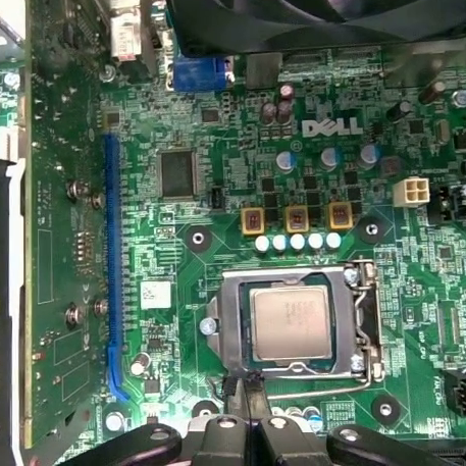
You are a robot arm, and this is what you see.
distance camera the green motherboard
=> The camera is 18.2 cm from the green motherboard.
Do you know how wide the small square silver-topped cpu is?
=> Roughly 3.2 cm.
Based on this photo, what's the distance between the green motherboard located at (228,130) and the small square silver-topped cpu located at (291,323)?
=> 8.9 cm
